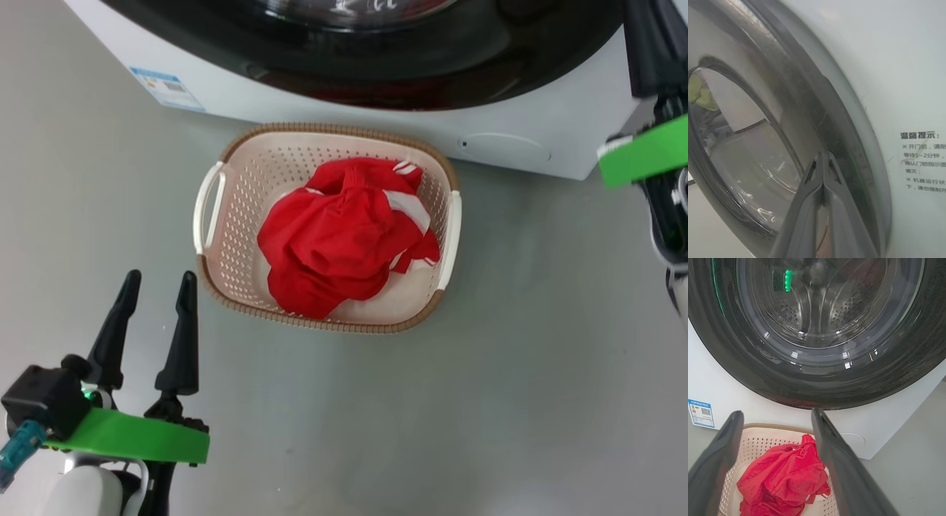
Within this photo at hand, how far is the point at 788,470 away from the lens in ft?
1.040

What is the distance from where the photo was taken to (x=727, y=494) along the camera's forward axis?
14.01 inches

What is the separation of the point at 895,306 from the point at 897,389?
149 mm

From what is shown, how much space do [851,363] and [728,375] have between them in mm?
259

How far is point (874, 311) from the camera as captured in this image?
1.034 ft

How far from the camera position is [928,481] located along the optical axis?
1.947 ft

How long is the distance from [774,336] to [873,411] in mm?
286

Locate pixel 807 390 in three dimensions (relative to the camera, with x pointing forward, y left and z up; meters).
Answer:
(0.358, 0.020, -0.008)

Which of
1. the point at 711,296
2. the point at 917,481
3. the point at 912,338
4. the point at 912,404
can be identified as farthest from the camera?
the point at 917,481

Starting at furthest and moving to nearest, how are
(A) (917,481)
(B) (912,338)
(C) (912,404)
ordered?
1. (A) (917,481)
2. (C) (912,404)
3. (B) (912,338)

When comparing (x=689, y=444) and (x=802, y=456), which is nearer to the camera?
(x=802, y=456)

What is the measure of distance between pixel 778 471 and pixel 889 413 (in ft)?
0.936

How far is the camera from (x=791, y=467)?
1.048 ft

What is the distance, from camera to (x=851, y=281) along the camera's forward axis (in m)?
0.289

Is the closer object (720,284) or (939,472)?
(720,284)

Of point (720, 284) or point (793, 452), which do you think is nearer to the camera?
point (720, 284)

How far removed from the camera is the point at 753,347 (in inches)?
12.39

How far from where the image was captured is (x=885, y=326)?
32.1cm

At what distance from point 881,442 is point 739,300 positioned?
493 mm

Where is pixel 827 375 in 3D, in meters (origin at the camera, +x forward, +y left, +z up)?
(0.354, -0.019, 0.023)

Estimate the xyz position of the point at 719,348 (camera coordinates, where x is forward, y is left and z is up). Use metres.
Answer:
(0.292, 0.176, 0.071)

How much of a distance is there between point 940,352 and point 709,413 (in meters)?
0.515

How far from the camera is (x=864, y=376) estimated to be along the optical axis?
350 millimetres
